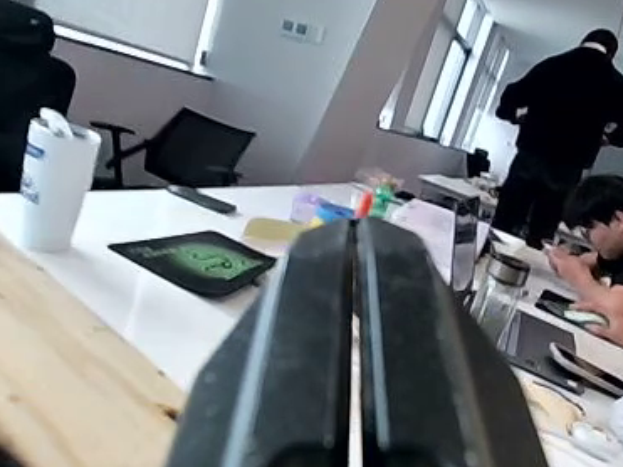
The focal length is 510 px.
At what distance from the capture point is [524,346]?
0.95 metres

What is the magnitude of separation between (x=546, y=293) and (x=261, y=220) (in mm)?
869

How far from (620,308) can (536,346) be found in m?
0.42

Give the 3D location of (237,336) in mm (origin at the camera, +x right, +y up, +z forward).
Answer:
(-10, -14, 68)

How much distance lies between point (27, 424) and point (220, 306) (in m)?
0.67

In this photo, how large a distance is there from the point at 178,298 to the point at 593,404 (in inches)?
26.59

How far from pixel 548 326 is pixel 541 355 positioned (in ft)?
0.65

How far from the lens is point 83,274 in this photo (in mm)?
728

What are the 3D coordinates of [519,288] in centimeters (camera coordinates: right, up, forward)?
(32.5, -8.5, 77.9)

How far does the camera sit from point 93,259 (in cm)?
78.8

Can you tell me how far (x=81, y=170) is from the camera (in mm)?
749

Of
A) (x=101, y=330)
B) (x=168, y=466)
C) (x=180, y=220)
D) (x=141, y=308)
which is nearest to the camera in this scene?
(x=168, y=466)

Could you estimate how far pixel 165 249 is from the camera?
90.6cm

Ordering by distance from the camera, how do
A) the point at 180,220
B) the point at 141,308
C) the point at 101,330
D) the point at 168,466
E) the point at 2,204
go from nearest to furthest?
the point at 168,466 → the point at 101,330 → the point at 141,308 → the point at 2,204 → the point at 180,220

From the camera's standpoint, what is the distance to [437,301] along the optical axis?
6.9 centimetres

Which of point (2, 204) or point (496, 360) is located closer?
point (496, 360)

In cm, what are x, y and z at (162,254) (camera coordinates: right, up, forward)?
(-25.1, -3.5, 87.8)

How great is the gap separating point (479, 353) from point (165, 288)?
73.9cm

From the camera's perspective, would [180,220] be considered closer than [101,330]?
No

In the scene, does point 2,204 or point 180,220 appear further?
point 180,220

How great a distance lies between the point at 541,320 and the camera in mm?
1150

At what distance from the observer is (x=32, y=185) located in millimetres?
734

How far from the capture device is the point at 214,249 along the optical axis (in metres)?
0.98
